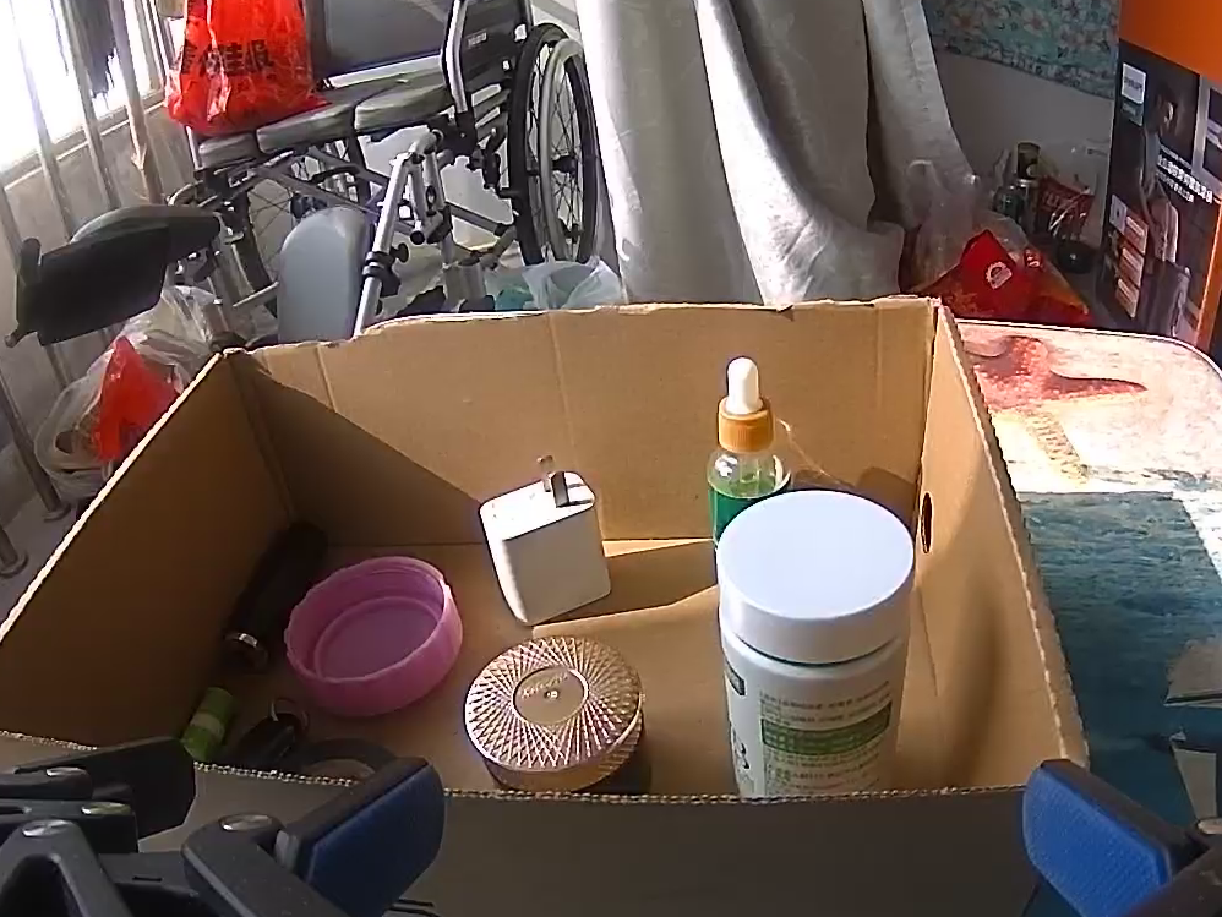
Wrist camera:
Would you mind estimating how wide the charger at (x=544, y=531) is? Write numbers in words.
Five centimetres
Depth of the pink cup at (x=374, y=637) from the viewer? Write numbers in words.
Thirty-seven centimetres
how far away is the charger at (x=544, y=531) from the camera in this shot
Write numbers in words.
Thirty-six centimetres
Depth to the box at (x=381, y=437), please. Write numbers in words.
Thirty-nine centimetres
